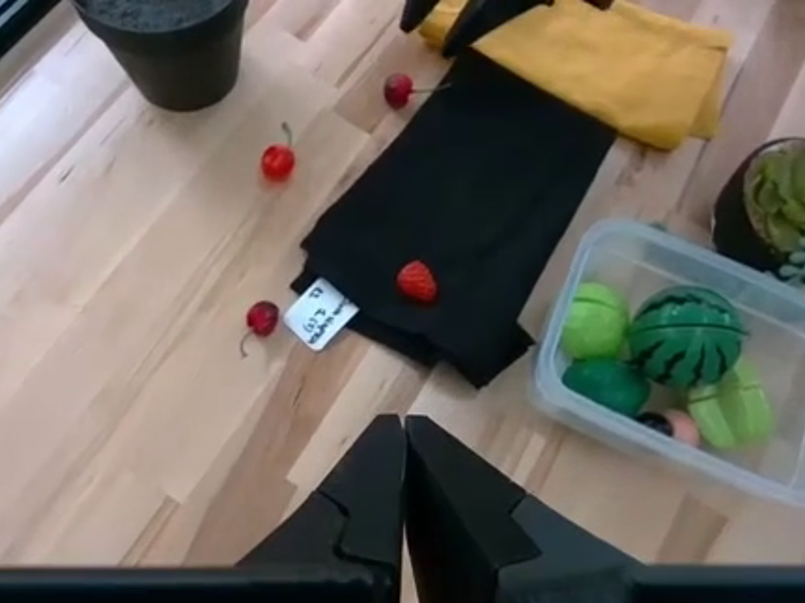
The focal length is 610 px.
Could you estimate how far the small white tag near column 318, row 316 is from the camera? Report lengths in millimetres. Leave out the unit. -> 414
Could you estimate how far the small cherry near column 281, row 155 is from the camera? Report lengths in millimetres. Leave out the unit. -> 433
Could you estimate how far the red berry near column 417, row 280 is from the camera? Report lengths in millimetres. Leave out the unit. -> 407
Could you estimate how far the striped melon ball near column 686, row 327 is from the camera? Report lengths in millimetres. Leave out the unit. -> 342
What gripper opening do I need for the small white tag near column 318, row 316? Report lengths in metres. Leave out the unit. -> 0.040
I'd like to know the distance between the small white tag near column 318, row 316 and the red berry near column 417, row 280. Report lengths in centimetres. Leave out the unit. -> 7.1
